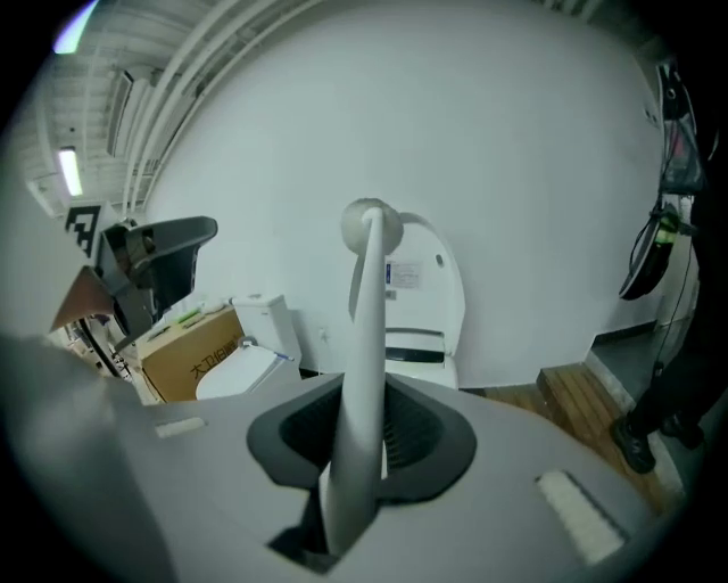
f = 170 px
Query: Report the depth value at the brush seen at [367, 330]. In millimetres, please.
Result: 109mm
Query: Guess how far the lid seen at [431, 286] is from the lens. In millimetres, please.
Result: 620mm
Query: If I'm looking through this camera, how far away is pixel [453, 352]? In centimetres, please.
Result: 58.1cm
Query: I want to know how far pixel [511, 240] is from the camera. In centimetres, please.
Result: 54.1cm
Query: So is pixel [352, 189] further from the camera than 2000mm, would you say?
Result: no
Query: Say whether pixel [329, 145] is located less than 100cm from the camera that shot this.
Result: yes
